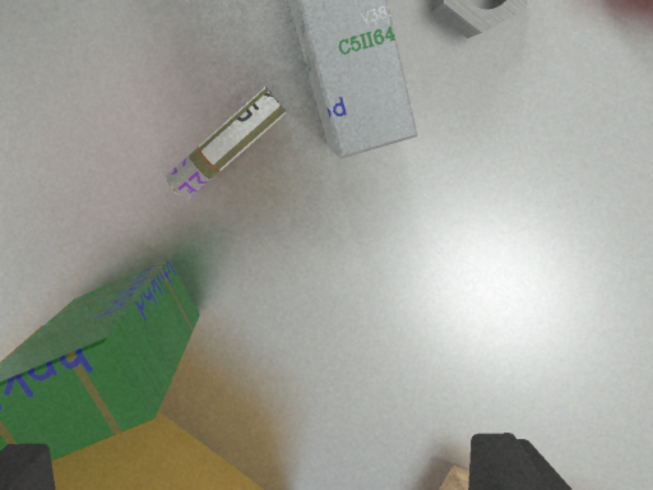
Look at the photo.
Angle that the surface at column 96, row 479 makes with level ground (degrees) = 90
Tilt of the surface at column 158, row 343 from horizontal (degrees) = 90
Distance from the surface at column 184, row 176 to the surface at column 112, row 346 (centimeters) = 6.4
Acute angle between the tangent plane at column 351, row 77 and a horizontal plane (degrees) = 0
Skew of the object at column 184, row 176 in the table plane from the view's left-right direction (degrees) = 40
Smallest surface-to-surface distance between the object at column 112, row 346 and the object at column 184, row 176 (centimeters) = 2.4
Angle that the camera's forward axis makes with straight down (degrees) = 15
